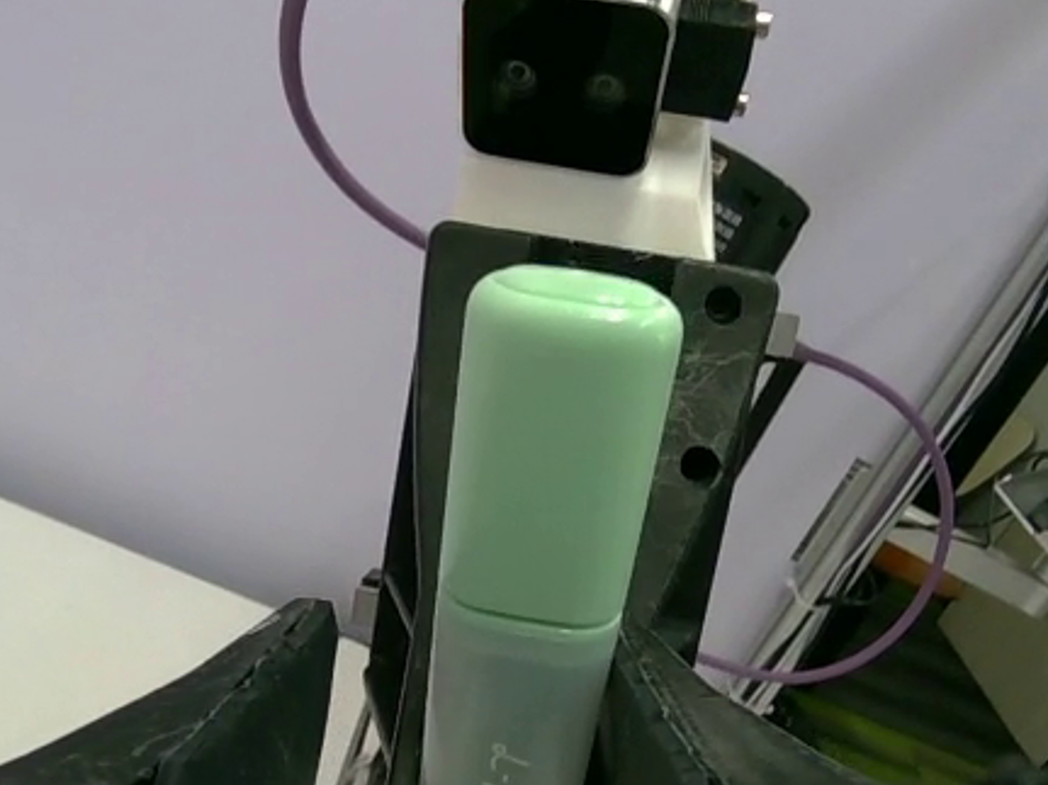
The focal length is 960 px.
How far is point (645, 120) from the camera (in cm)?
19.6
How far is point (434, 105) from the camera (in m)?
0.65
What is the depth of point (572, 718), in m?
0.13
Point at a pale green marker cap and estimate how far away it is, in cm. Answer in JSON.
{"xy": [570, 365], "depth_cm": 10.3}
